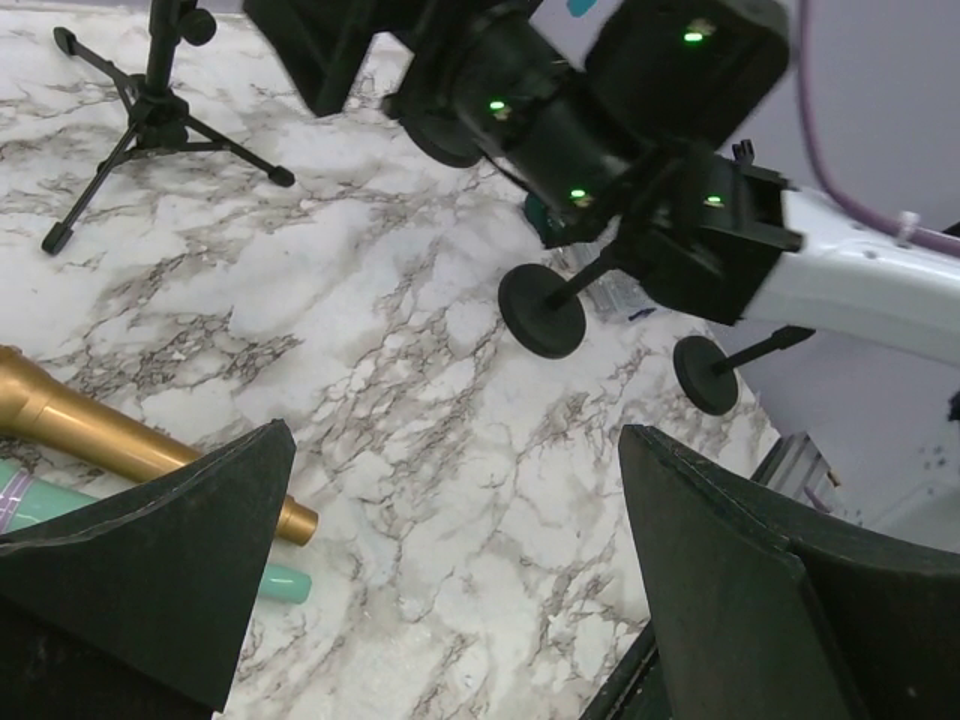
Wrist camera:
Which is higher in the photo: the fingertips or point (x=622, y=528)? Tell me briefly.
In the photo, the fingertips appear higher than point (x=622, y=528).
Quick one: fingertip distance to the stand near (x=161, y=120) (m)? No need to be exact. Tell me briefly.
Around 0.39 meters, I'd say.
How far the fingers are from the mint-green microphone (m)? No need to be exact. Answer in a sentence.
I'd put it at 0.28 meters.
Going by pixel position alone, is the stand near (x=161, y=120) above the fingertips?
Yes.
